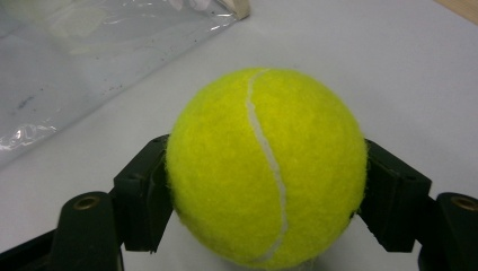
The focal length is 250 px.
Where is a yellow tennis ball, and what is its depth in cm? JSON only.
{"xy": [266, 154], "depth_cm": 6.1}
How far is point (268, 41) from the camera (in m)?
0.167
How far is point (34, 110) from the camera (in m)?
0.158
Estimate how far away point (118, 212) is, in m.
0.067
